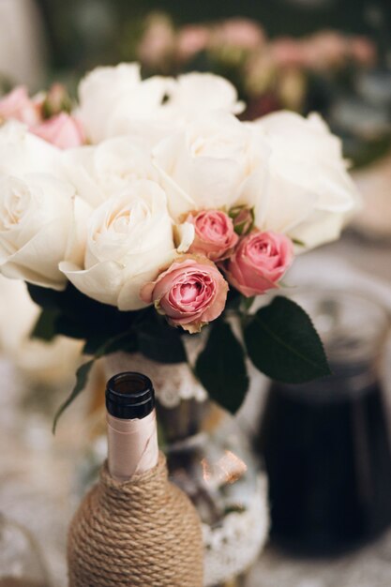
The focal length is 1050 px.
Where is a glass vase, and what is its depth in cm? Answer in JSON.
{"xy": [207, 469], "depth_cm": 74.0}
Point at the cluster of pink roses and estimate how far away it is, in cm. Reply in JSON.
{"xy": [204, 278], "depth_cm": 59.7}
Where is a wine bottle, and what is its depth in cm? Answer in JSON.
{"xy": [135, 505], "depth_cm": 62.7}
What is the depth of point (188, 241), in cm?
61.2
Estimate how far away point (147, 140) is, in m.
0.668
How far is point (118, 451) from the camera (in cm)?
61.1
